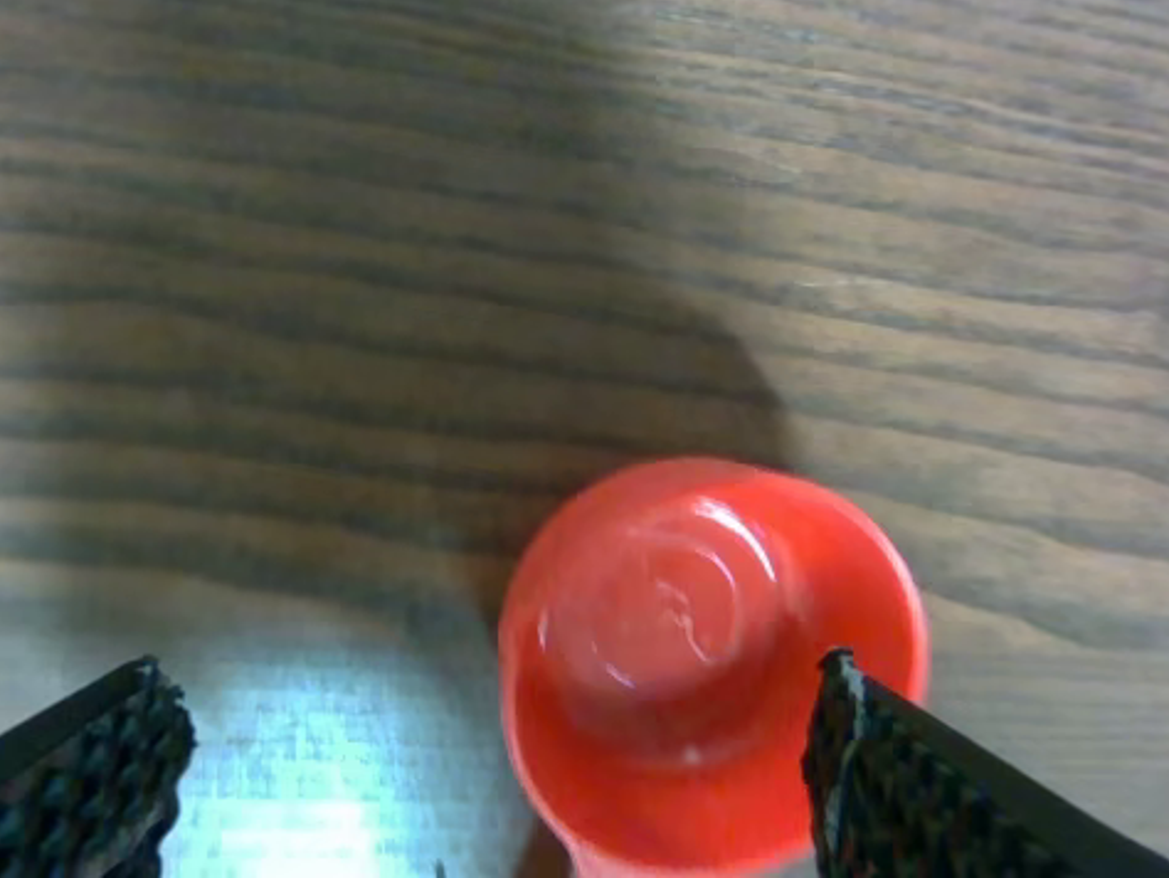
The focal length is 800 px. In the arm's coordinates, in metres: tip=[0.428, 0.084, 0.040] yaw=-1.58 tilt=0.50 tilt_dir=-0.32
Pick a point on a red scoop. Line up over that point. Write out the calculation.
Red scoop: pixel (709, 570)
Spot straight below the gripper: (454, 629)
Offset right in the picture ≈ 0.043 m
Offset up in the picture ≈ 0.011 m
Picture right, in the arm's axes = (cos(yaw), sin(yaw)) = (cos(-1.58), sin(-1.58)) = (-0.009, -1.000)
Picture up, in the arm's axes = (-sin(yaw), cos(yaw)) = (1.000, -0.009)
Move = offset right · picture right + offset up · picture up = 0.043 · (-0.009, -1.000) + 0.011 · (1.000, -0.009) = (0.011, -0.043) m
Goal = tip + move = (0.428, 0.084) + (0.011, -0.043) = (0.439, 0.041) m
Length of the move = √(0.011² + (-0.043)²) = 0.044 m
Lined up to begin with (within 0.02 m)? 0.044 ≥ 0.02, so no
